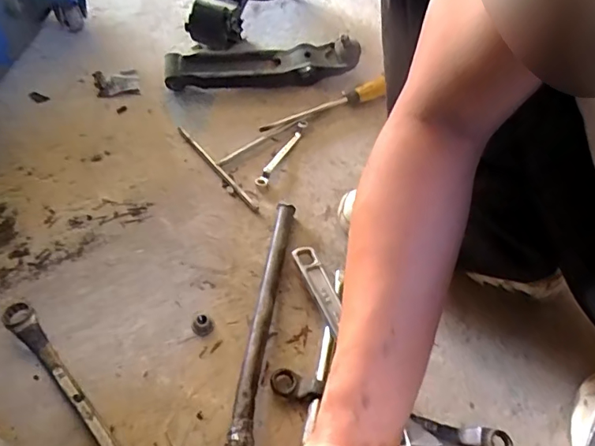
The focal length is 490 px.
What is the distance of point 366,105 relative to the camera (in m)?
0.798

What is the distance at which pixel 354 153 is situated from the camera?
73.8 centimetres

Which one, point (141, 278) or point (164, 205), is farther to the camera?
point (164, 205)

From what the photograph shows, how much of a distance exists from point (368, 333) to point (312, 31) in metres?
0.749

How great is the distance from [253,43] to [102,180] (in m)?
0.387

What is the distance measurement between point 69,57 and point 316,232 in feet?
1.644

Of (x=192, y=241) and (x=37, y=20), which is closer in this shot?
(x=192, y=241)

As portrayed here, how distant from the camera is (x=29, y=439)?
1.583 ft

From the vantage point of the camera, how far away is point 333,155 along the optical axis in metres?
0.733

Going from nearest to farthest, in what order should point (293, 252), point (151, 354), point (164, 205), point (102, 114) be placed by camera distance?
point (151, 354) < point (293, 252) < point (164, 205) < point (102, 114)

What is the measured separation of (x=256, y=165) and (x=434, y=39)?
1.384ft

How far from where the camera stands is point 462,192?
34.6 cm

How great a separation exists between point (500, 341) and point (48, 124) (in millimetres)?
687

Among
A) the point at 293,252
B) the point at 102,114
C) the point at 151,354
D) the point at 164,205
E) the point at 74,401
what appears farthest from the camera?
the point at 102,114

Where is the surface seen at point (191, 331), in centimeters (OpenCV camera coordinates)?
(-12.1, 12.3, 55.9)

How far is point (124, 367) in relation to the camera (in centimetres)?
53.2

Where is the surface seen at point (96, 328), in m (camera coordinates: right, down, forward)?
(-0.226, 0.120, 0.555)

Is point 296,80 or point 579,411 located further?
point 296,80

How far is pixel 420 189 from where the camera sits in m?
0.328

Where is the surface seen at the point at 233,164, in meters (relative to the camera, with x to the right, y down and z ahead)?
(-0.093, -0.085, 0.711)

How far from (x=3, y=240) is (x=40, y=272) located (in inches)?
2.78

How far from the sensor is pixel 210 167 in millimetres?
704

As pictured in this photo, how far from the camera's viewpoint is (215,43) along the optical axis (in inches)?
31.50
